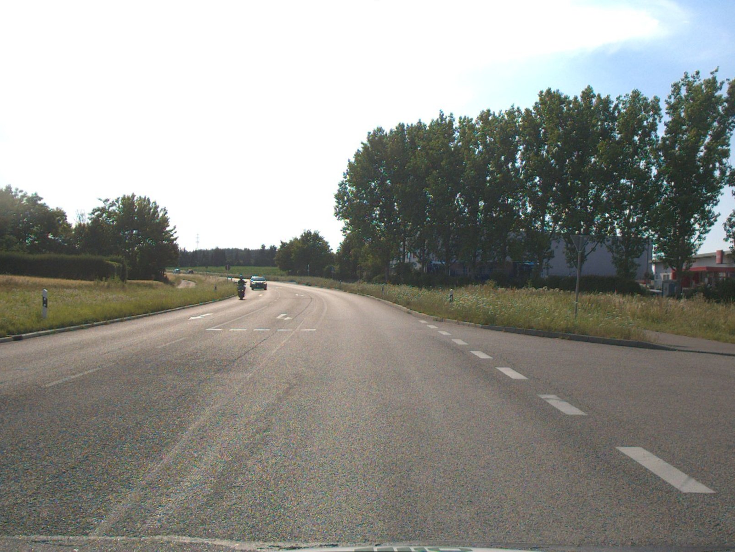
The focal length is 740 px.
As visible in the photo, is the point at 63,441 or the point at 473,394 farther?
the point at 473,394

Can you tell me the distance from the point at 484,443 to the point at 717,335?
1622 centimetres

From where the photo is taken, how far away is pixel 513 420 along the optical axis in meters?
8.32

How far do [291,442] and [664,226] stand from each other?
182 feet

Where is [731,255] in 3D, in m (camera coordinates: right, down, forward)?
(27.19, -1.45, 55.18)

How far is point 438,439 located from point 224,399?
3431 mm

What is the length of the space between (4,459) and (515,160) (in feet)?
244

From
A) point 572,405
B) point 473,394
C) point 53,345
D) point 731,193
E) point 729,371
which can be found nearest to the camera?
point 572,405

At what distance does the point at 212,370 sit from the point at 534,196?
63.0m

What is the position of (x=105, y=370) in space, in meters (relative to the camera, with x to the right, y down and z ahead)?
(-4.40, 1.50, 12.50)

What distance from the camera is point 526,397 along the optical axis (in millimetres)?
9887

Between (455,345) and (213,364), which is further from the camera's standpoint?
(455,345)

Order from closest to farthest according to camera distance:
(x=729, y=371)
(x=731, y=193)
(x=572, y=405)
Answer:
(x=572, y=405)
(x=729, y=371)
(x=731, y=193)

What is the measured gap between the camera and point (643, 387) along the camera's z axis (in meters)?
10.9

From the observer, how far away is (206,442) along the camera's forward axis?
7.09m

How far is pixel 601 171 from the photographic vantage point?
6163 cm

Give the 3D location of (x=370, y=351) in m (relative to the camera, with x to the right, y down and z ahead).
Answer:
(0.07, 1.54, 15.86)

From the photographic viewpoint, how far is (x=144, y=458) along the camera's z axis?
6.43 m

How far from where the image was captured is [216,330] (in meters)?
22.1

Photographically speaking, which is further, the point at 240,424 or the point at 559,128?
the point at 559,128

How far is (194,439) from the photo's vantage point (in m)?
7.19

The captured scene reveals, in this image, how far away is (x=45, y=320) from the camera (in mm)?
21233

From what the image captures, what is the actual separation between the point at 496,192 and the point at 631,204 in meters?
14.0
